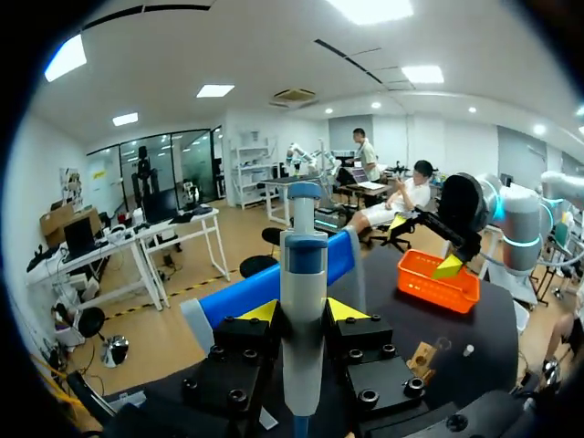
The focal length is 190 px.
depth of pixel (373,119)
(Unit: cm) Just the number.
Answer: 475
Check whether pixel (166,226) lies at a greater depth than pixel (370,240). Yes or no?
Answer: no
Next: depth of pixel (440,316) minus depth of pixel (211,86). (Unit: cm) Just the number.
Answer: -196
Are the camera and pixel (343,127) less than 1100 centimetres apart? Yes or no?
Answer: yes
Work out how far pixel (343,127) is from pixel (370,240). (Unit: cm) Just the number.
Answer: 454
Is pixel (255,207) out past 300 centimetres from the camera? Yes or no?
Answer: yes
